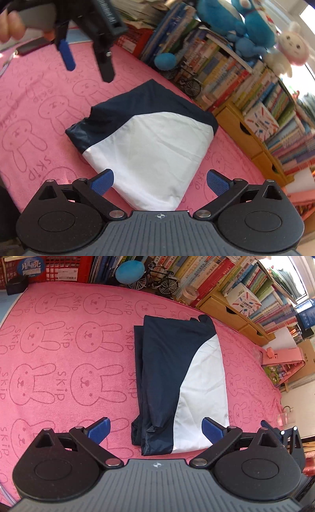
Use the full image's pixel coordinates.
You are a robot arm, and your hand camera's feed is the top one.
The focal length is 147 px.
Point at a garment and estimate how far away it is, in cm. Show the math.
Location: (146, 141)
Edge pixels: (109, 98), (191, 180)
Size in pixels = √((191 − 109)² + (180 − 98)²) = 116 px
Physical size ≈ 21.2 cm
Distance = focal length × physical size / size in pixels = 147 × 21.2 / 116 = 26.9 cm
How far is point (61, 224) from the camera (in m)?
0.042
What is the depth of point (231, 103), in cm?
50.6
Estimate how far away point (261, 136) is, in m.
0.465
